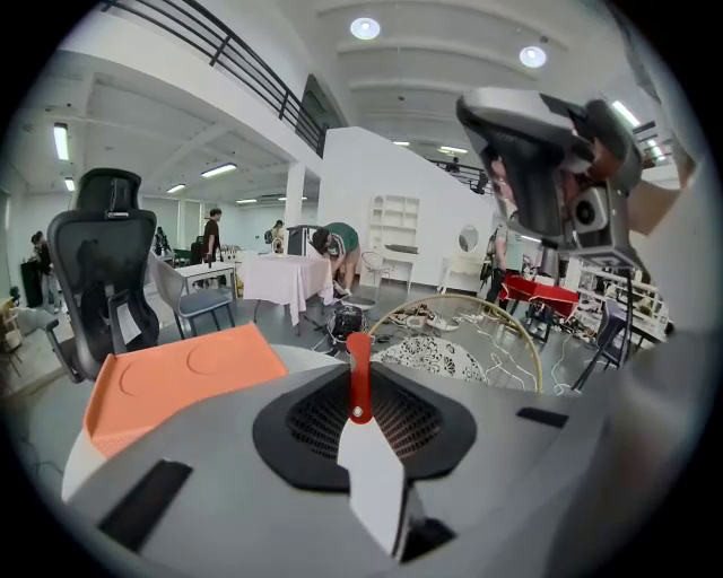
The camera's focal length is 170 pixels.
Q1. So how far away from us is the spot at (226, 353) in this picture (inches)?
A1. 7.5 in

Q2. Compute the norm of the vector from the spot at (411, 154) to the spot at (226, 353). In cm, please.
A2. 449.7 cm

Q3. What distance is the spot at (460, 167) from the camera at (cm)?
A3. 470.5 cm

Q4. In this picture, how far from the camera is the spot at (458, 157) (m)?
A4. 5.600 m

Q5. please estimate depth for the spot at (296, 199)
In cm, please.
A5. 282.5 cm

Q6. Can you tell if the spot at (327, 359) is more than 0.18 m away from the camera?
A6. Yes

